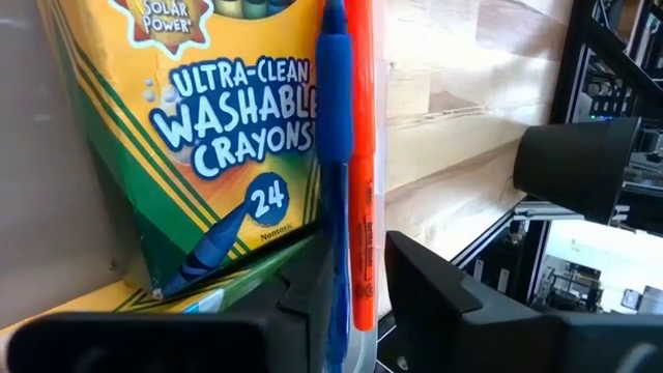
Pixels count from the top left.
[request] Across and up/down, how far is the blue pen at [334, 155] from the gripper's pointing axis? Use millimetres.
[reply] 10 millimetres to the left, then 29 millimetres up
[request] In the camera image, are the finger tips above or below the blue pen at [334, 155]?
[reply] Below
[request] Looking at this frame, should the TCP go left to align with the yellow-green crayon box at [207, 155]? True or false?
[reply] True
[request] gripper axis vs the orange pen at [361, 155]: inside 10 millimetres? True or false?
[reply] False
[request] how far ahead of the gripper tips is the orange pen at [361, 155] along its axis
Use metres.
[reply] 0.010 metres
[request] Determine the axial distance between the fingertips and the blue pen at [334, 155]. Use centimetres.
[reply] 0.5 centimetres
